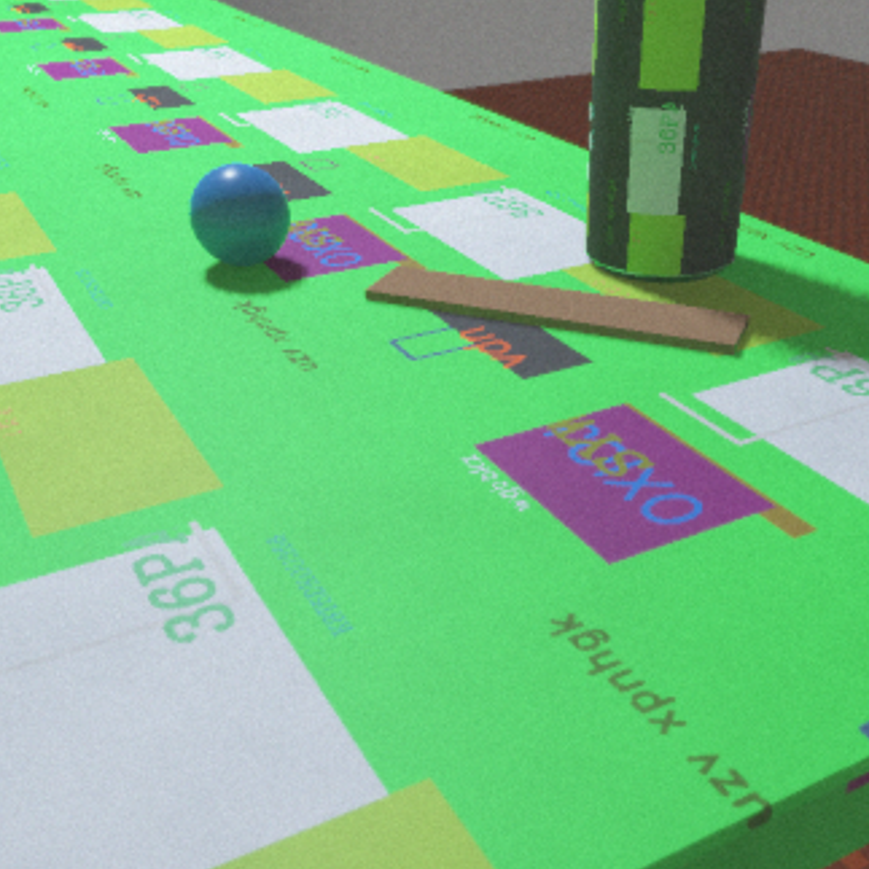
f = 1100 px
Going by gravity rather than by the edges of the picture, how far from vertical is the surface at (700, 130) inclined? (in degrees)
0

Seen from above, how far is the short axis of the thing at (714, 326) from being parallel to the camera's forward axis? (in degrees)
24

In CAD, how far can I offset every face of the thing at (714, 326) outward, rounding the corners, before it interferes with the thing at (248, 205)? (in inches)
1.9

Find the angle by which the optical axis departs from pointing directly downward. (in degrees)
62

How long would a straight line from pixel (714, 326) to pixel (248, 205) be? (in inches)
7.8

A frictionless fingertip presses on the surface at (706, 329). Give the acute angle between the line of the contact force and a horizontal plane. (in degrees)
88

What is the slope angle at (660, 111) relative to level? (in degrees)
90

